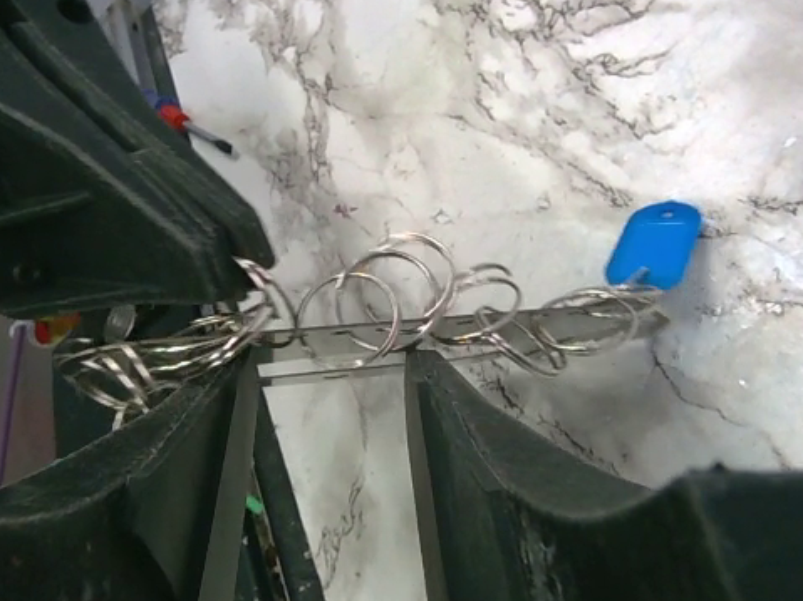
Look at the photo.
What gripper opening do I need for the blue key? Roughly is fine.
2 centimeters
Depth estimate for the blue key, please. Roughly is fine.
19 centimeters
